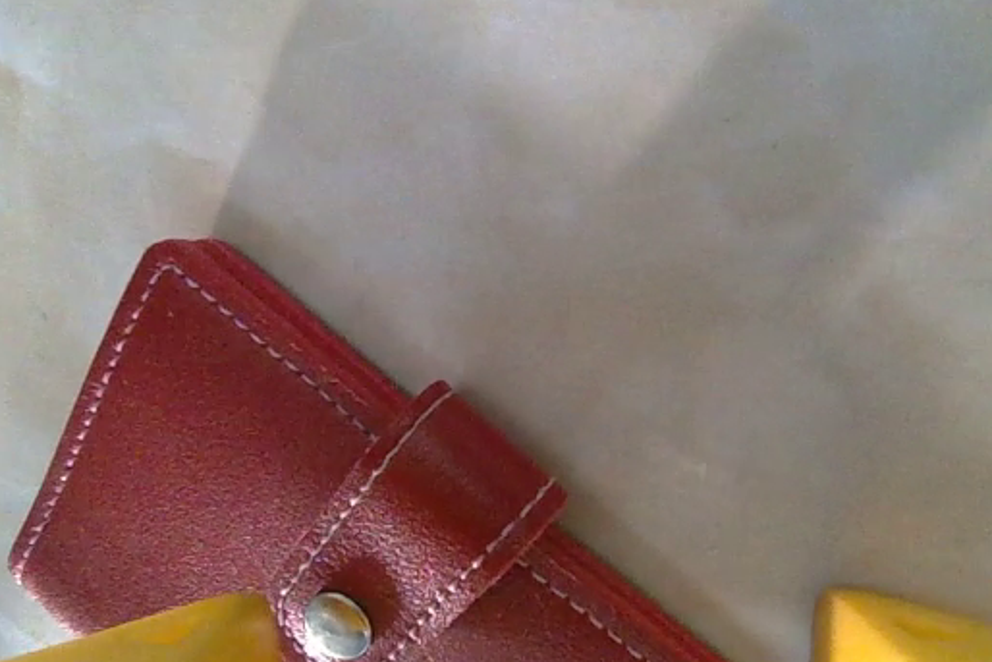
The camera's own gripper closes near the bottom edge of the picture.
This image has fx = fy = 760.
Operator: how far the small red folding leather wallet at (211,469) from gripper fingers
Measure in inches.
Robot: 2.0 inches.
